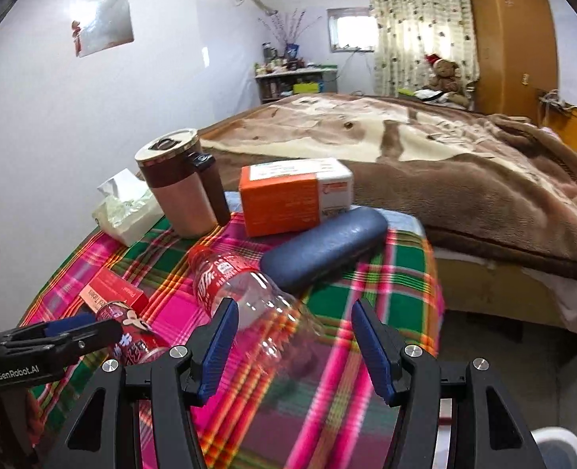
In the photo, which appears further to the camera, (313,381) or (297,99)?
(297,99)

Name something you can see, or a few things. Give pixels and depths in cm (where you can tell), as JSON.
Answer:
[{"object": "brown blanket", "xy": [457, 171], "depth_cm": 41.6}, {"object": "clear plastic bottle", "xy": [251, 294]}, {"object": "blue glasses case", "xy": [326, 250]}]

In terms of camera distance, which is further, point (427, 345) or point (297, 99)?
point (297, 99)

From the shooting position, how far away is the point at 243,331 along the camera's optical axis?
0.504ft

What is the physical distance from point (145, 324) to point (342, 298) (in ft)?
0.580

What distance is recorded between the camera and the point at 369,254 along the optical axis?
25.8cm

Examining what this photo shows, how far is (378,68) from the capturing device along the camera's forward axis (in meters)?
1.829

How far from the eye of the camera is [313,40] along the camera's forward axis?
6.301ft

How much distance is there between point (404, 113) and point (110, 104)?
5.271 feet

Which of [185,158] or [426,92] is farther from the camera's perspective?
[426,92]

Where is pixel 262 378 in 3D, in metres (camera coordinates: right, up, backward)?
(-0.021, -0.114, -0.169)

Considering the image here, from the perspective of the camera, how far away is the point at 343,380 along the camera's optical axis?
0.158 metres

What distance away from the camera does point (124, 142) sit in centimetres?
111.7

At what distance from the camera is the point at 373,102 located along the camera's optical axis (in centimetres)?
123.4

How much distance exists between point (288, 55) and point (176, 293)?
2653mm

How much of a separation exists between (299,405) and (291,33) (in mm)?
2842

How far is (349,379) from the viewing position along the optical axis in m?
0.158

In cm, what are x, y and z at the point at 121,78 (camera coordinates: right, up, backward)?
(-96.0, 90.6, -93.4)
